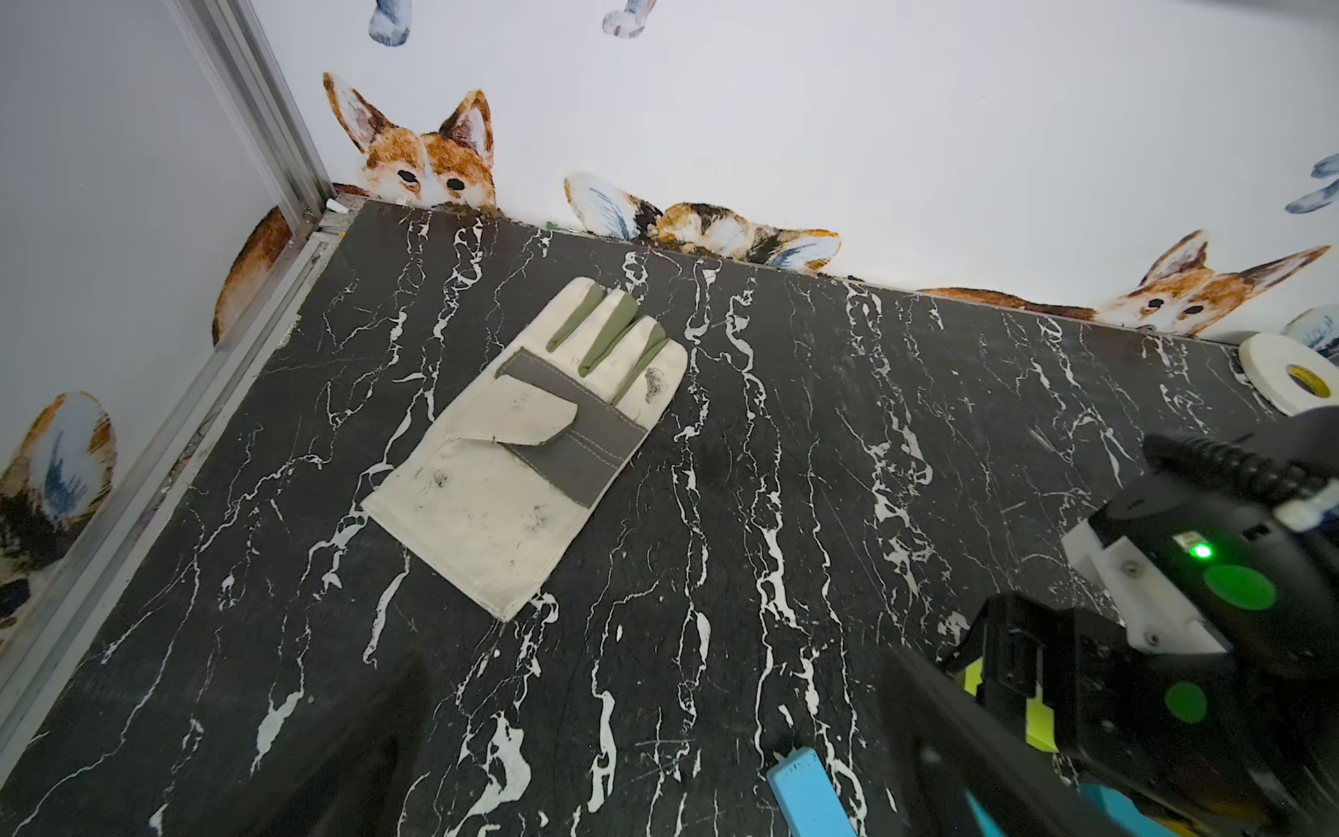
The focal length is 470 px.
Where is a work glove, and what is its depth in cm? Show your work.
Location: (490, 498)
Edges: (432, 566), (651, 318)
Size in pixels = √((651 − 432)² + (566 − 318)²) = 331 px
Actual size ≈ 24.0 cm
Distance from the camera = focal length × actual size / size in pixels = 470 × 24.0 / 331 = 34.1 cm
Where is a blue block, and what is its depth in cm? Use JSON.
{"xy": [806, 797], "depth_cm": 24.9}
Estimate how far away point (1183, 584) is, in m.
0.176
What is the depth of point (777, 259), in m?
0.512
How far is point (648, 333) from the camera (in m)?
0.398
